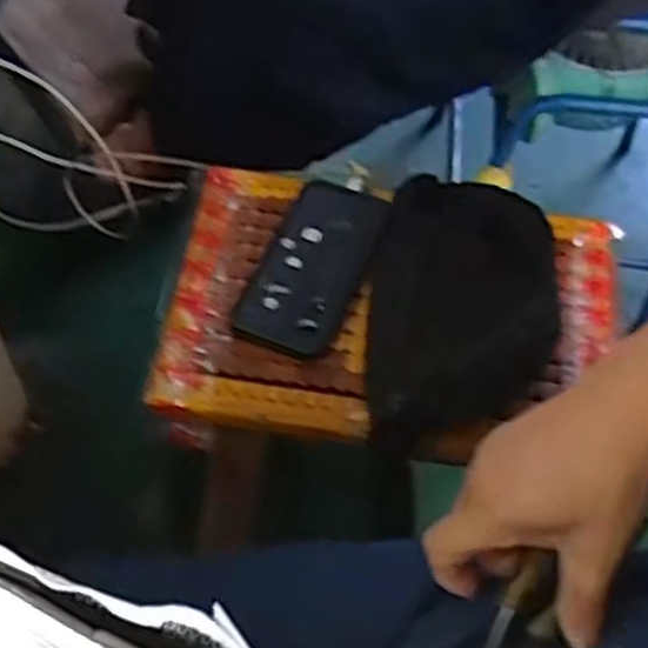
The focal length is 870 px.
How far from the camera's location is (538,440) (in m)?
0.439

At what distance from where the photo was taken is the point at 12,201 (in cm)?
128.4

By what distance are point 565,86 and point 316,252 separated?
1.807 ft

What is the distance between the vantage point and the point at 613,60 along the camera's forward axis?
1.138 m

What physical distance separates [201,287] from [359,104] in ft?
1.350

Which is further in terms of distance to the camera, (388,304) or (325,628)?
(388,304)

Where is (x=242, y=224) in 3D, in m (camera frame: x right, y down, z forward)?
(-0.069, -0.084, 0.741)

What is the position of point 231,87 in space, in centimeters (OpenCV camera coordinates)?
(-10.9, -27.5, 103.2)

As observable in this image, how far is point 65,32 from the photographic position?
1.435 m

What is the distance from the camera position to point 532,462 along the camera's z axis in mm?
437

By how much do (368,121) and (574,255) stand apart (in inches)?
14.68

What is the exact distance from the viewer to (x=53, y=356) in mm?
1260

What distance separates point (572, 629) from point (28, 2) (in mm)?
1377

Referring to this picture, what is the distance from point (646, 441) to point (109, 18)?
4.162 feet

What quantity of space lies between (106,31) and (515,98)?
69.4cm

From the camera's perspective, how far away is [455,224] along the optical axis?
72.5 cm

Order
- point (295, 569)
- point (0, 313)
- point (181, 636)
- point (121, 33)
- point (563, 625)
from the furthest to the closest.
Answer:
1. point (121, 33)
2. point (0, 313)
3. point (295, 569)
4. point (563, 625)
5. point (181, 636)

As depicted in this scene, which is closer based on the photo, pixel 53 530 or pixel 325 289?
pixel 325 289

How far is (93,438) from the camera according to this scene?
45.22 inches

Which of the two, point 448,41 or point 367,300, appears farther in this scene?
point 448,41

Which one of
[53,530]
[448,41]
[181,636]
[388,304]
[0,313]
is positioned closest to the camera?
[181,636]

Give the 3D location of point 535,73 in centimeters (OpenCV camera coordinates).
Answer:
(25.3, -30.0, 108.6)

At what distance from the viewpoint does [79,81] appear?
1.393m
